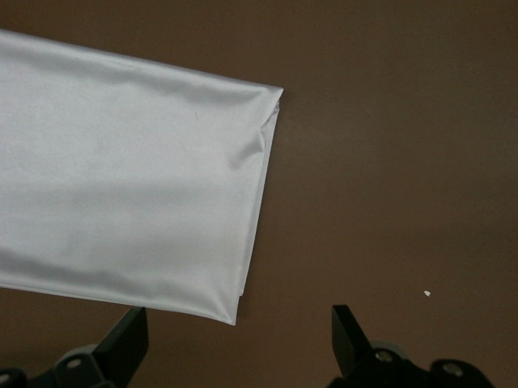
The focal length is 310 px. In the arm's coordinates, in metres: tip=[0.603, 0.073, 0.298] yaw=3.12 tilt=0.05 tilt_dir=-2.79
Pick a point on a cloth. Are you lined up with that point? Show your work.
Cloth: at (133, 159)
Going straight down, the gripper lands at: (241, 217)
Gap right in the image ≈ -0.150 m
Gap up in the image ≈ 0.086 m
Image right, in the arm's axes = (cos(yaw), sin(yaw)) = (cos(3.12), sin(3.12)) = (-1.000, 0.022)
Image up, in the arm's axes = (-sin(yaw), cos(yaw)) = (-0.022, -1.000)
Move = gap right · image right + gap up · image up = -0.150 · (-1.000, 0.022) + 0.086 · (-0.022, -1.000) = (0.148, -0.089) m
New position = tip + move = (0.603, 0.073) + (0.148, -0.089) = (0.751, -0.016) m
Distance to move = √(0.148² + (-0.089)²) = 0.173 m
Lined up (within 0.02 m)? 0.173 ≥ 0.02, so no
